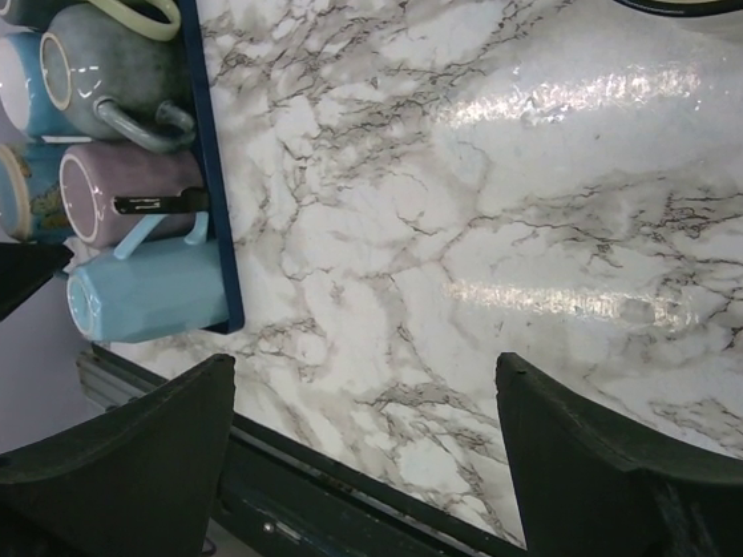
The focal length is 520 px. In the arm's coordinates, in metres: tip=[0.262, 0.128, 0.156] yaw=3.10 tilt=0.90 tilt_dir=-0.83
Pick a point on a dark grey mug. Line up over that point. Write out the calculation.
Dark grey mug: at (19, 0)
Where the gripper would land: (569, 273)
Gap right in the image ≈ -0.406 m
Gap up in the image ≈ 0.171 m
Image right, in the arm's axes = (cos(yaw), sin(yaw)) = (cos(3.10), sin(3.10)) = (-0.999, 0.042)
Image up, in the arm's axes = (-sin(yaw), cos(yaw)) = (-0.042, -0.999)
Move = gap right × image right + gap up × image up = -0.406 × (-0.999, 0.042) + 0.171 × (-0.042, -0.999) = (0.398, -0.188) m
New position = tip + move = (0.262, 0.128) + (0.398, -0.188) = (0.660, -0.060) m
Length of the move = √(0.398² + (-0.188)²) = 0.440 m
Lined up before moving (within 0.02 m)? 0.440 ≥ 0.02, so no
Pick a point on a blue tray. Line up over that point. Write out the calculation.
Blue tray: at (205, 149)
Where the gripper would land: (569, 273)
Gap right in the image ≈ -0.294 m
Gap up in the image ≈ 0.059 m
Image right, in the arm's axes = (cos(yaw), sin(yaw)) = (cos(3.10), sin(3.10)) = (-0.999, 0.042)
Image up, in the arm's axes = (-sin(yaw), cos(yaw)) = (-0.042, -0.999)
Move = gap right × image right + gap up × image up = -0.294 × (-0.999, 0.042) + 0.059 × (-0.042, -0.999) = (0.291, -0.071) m
New position = tip + move = (0.262, 0.128) + (0.291, -0.071) = (0.553, 0.057) m
Length of the move = √(0.291² + (-0.071)²) = 0.300 m
Lined up before moving (within 0.02 m)? 0.300 ≥ 0.02, so no
